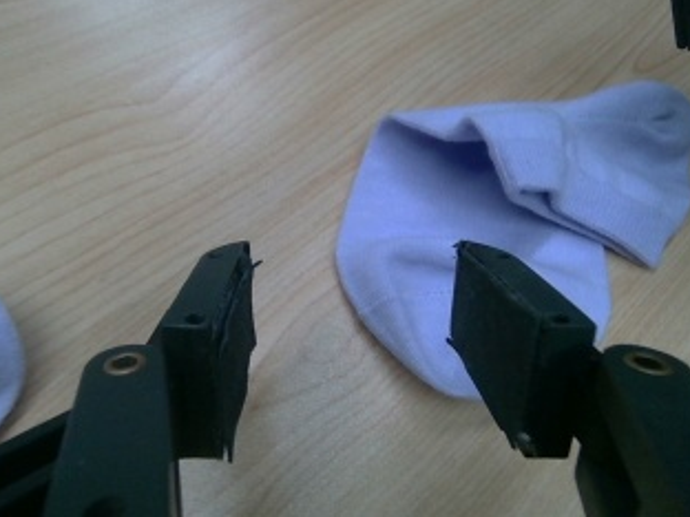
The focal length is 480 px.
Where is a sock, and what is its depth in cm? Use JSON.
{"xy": [536, 180], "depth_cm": 13.4}
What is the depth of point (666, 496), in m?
0.049
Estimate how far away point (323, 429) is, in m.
0.123
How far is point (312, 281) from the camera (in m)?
0.146
